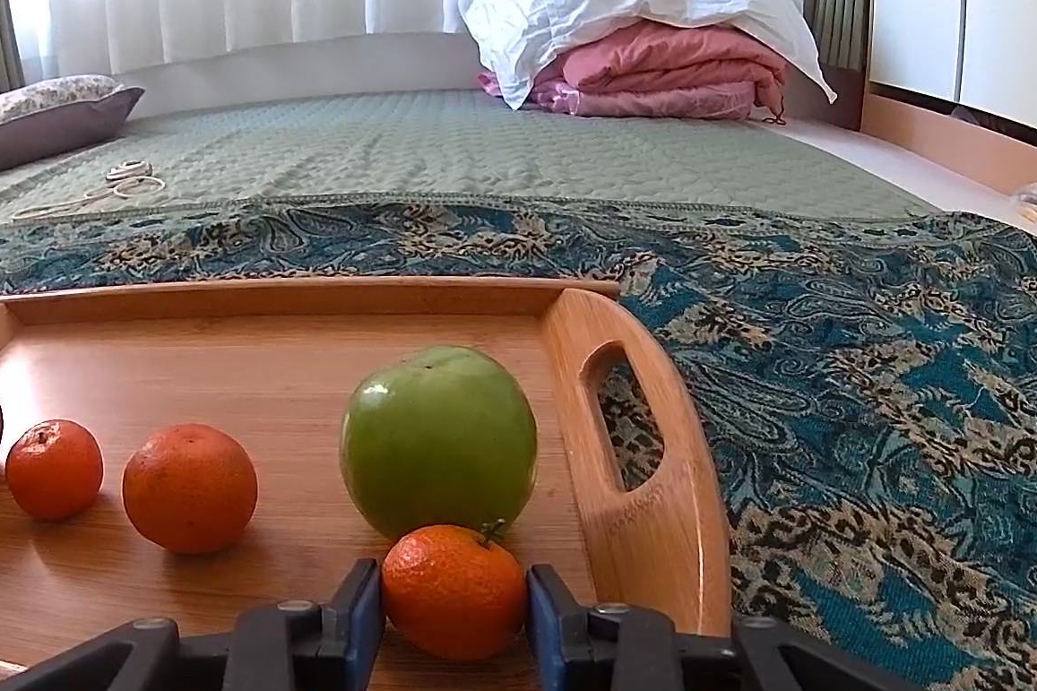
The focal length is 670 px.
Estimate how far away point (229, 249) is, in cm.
45.9
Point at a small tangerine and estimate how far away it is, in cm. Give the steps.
Position in the image: (454, 591)
Opposite edges: (453, 525), (453, 660)
Size in the image = 660 - 525 = 135 px
Real size ≈ 2.8 cm
Distance from the camera = focal length * real size / size in the image = 670 * 2.8 / 135 = 13.9 cm
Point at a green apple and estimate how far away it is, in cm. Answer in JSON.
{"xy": [438, 439], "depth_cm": 17.5}
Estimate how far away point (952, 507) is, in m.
0.21
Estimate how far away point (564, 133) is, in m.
0.96
